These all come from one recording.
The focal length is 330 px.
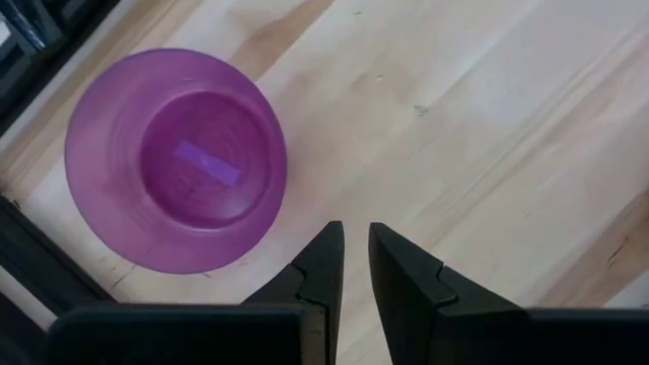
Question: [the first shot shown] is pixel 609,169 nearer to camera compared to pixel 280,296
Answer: Nope

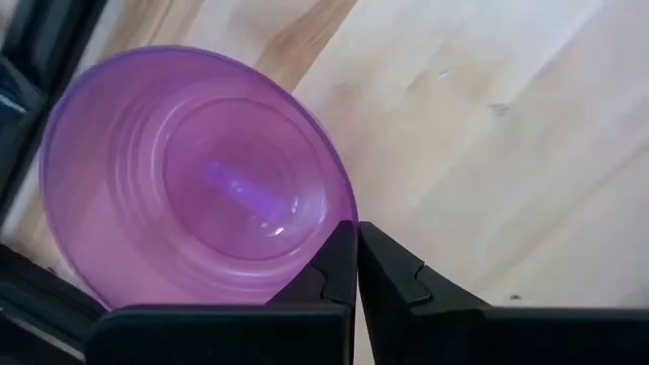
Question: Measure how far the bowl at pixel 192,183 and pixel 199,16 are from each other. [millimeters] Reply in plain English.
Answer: The distance is about 90 millimetres.

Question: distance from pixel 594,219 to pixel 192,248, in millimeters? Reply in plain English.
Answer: Around 210 millimetres, point to point.

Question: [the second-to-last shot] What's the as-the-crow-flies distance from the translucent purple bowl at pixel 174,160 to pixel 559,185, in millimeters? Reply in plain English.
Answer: ~263 millimetres

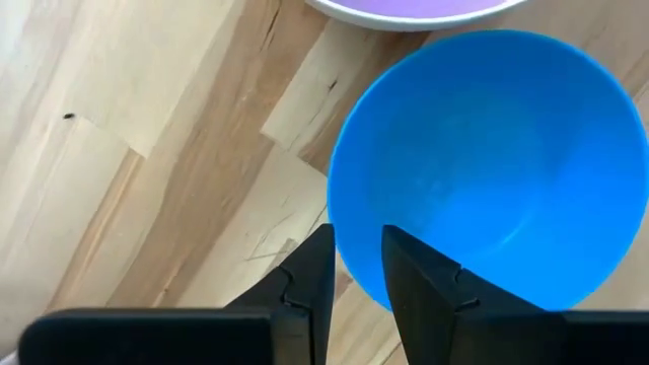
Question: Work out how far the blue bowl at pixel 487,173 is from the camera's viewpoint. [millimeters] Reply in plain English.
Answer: 164 millimetres from the camera.

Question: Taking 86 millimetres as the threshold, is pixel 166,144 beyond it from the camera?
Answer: Yep

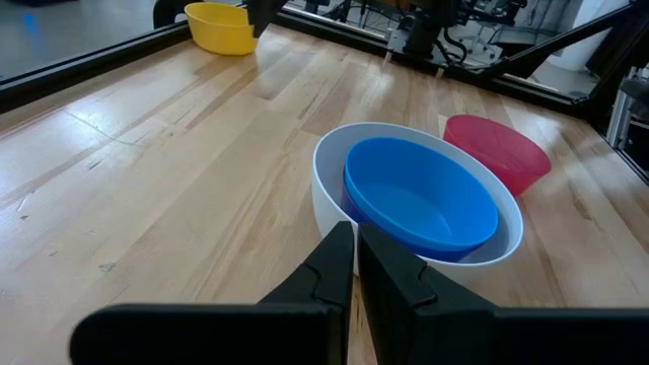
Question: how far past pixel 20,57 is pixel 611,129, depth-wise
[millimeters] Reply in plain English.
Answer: Depth difference is 228 millimetres.

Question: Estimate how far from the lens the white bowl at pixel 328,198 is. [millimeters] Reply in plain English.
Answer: About 207 millimetres.

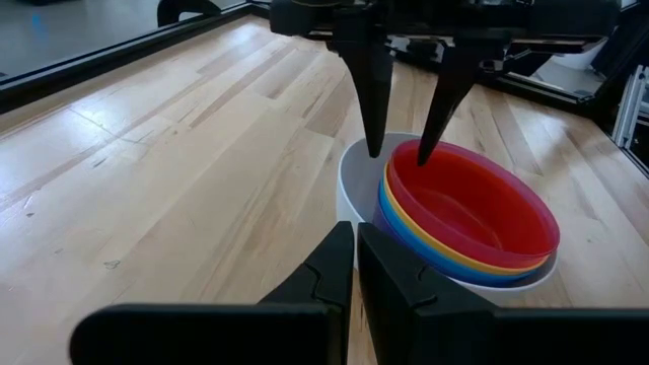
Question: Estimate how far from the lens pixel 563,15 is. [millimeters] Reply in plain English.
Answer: It's roughly 147 millimetres from the lens.

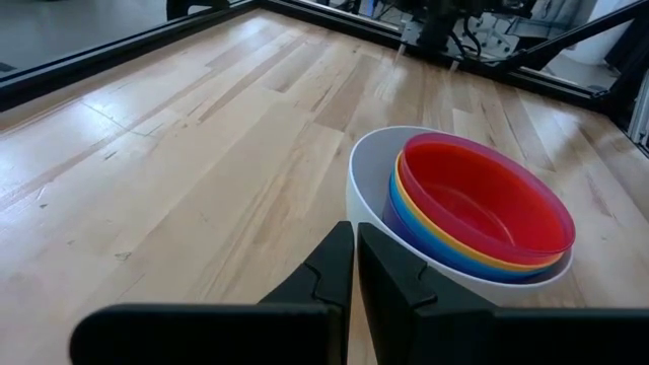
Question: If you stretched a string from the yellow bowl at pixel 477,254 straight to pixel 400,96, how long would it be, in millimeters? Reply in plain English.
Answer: Somewhere around 358 millimetres.

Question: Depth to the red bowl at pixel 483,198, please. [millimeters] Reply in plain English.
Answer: Depth: 269 millimetres.

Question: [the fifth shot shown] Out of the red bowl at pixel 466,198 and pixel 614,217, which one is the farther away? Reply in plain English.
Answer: Pixel 614,217 is the farther one.

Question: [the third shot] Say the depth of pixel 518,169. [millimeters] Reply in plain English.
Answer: Pixel 518,169 sits about 160 millimetres away.

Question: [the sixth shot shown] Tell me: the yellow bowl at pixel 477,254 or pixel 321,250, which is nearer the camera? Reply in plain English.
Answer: It looks like pixel 321,250 is nearer.

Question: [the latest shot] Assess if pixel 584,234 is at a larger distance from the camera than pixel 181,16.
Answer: Nope

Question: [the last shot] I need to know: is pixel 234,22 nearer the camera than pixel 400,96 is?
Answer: Nope

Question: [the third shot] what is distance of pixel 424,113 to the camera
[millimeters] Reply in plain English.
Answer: 156 millimetres or so.

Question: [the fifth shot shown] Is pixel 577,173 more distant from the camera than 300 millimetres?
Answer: Yep

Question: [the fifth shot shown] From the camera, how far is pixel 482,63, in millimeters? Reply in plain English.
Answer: That's 177 millimetres.

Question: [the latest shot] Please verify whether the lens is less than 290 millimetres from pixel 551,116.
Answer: Nope

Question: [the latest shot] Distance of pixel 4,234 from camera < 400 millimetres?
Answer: Yep

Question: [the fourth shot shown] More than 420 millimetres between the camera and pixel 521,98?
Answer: Yep

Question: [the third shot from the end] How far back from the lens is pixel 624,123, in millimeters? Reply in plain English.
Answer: I'd say 597 millimetres.

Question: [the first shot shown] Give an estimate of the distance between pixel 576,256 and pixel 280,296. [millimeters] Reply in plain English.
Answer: I get 242 millimetres.

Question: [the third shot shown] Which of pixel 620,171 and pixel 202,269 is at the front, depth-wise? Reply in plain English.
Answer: Pixel 620,171, it seems.

